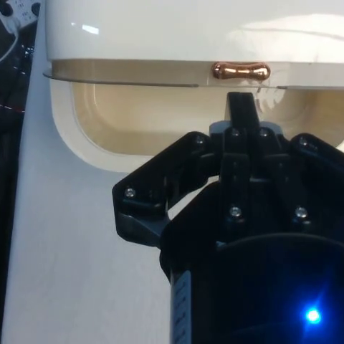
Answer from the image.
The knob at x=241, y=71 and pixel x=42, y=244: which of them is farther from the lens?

Pixel x=42, y=244.

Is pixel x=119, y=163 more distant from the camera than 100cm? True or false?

False.

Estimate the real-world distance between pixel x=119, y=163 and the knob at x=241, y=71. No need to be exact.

Roughly 20cm.

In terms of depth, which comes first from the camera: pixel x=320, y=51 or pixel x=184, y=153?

Pixel x=184, y=153.

